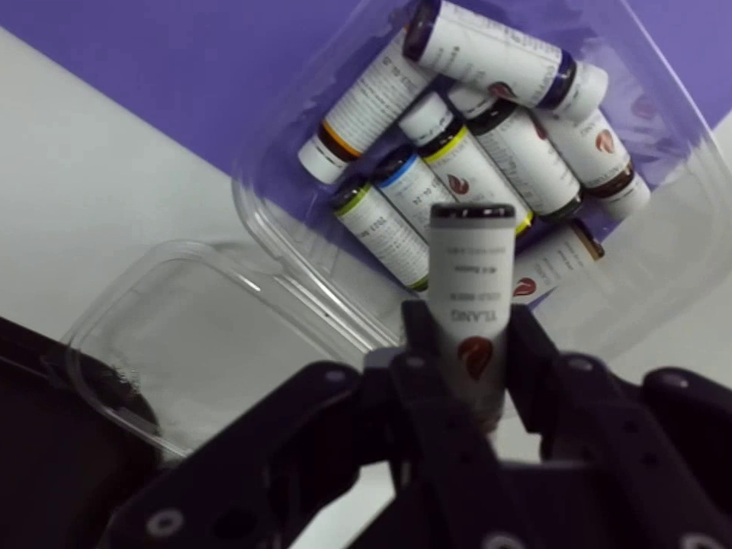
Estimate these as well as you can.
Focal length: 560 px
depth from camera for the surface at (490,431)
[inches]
About 6.4 inches.
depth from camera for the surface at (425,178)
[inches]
About 9.8 inches.
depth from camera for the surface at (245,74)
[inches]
About 9.9 inches.
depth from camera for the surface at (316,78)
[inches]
About 10.0 inches.
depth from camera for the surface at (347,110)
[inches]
About 9.2 inches.
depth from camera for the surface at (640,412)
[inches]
About 4.0 inches.
